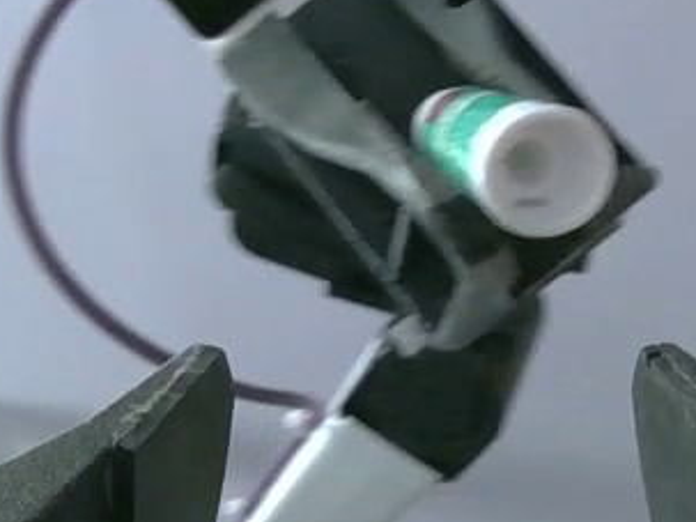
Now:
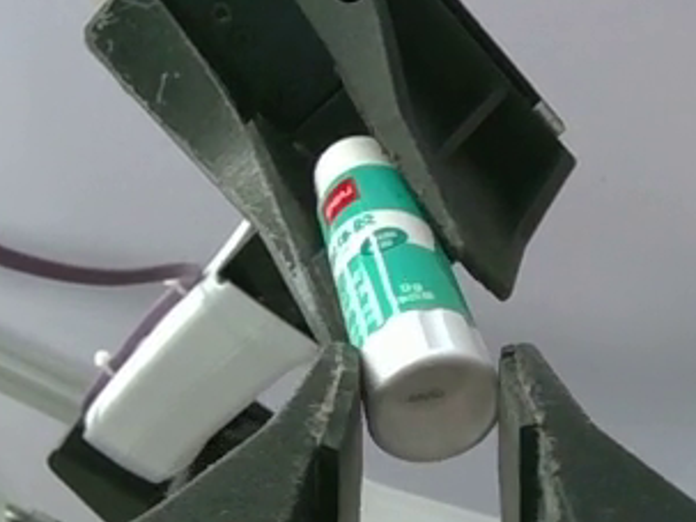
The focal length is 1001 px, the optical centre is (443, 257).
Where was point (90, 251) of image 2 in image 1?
hidden
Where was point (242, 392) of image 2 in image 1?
out of view
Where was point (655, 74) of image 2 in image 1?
out of view
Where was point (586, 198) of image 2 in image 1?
out of view
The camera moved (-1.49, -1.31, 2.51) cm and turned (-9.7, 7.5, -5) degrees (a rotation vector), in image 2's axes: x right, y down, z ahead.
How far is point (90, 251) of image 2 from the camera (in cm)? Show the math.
Same point in image 1: hidden, so can't triangulate
Estimated depth ≈ 83.5 cm
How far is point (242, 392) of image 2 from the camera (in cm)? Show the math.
Same point in image 1: out of view, so can't triangulate
Estimated depth ≈ 46.0 cm
